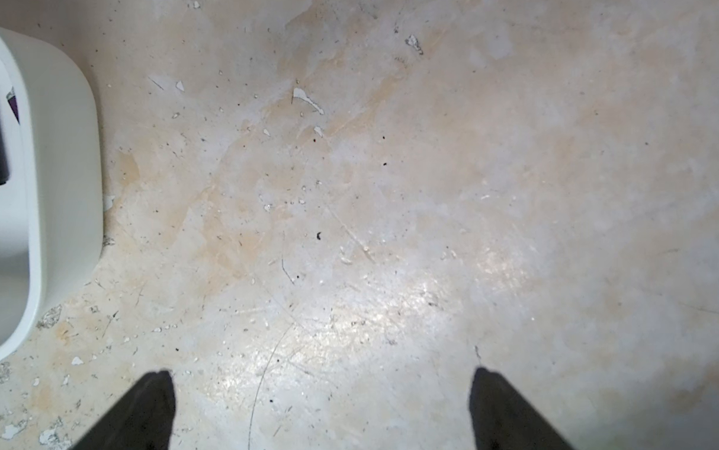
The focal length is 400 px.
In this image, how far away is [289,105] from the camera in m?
0.21

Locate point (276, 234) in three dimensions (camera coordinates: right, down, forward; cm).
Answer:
(-5.0, 0.4, 23.2)

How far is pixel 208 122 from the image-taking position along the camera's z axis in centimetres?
21.5

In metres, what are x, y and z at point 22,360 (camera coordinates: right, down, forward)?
(-0.226, 0.085, 0.250)

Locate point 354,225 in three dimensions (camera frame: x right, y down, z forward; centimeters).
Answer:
(-0.4, -0.1, 23.1)

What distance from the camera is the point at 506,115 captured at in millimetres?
218

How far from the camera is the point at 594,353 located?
25.0cm

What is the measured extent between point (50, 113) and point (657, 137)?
29.9cm

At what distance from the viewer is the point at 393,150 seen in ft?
0.73

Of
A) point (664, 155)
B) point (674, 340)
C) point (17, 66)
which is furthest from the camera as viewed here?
point (674, 340)

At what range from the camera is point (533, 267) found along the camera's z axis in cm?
23.8

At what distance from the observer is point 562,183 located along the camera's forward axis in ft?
0.75

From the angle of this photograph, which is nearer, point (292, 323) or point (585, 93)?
point (585, 93)

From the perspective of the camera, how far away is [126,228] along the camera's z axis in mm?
230

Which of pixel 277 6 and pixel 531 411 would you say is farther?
pixel 277 6

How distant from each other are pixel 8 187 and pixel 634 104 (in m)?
0.36

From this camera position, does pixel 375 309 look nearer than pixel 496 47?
No

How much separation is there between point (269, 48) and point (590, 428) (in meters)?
0.27

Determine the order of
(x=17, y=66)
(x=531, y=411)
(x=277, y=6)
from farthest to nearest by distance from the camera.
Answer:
(x=277, y=6) → (x=17, y=66) → (x=531, y=411)

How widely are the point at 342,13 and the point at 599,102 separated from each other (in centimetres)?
13.9

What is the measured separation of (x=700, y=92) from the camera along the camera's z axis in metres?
0.22

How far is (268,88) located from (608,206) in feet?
0.62

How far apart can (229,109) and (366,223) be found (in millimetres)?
99
